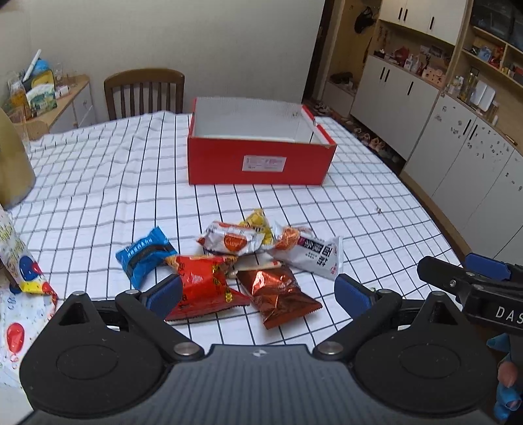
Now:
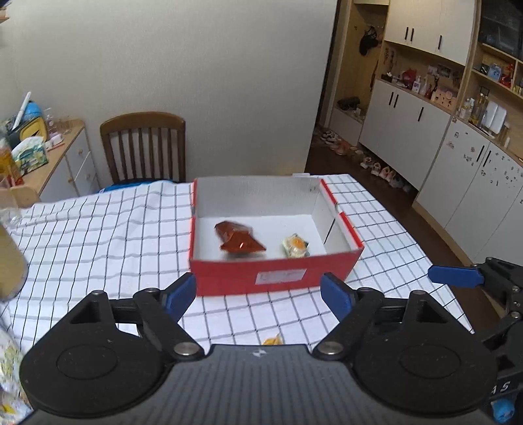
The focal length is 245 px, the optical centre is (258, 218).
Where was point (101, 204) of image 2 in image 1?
[108, 129]
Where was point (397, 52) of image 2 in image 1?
[391, 32]
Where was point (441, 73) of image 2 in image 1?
[433, 53]
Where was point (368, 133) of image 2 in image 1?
[359, 105]
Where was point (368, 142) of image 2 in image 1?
[359, 114]
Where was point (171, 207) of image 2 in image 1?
[171, 130]
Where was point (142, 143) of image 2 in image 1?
[142, 96]
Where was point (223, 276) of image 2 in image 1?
[215, 157]
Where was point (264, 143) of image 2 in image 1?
hidden
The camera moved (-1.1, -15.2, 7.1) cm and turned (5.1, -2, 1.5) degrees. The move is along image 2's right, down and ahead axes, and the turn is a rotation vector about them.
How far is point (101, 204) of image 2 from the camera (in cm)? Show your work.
Match in image 1: (108, 129)
Lens distortion: too large to triangulate
Estimated depth ≈ 53.3 cm
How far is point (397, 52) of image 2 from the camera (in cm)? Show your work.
Match in image 1: (391, 32)
Lens distortion: too large to triangulate
Estimated depth ≈ 186.0 cm
